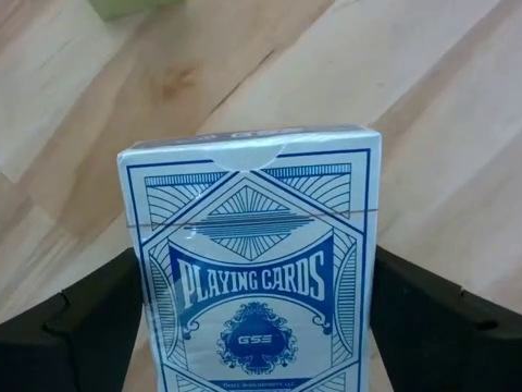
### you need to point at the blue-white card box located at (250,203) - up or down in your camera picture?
up

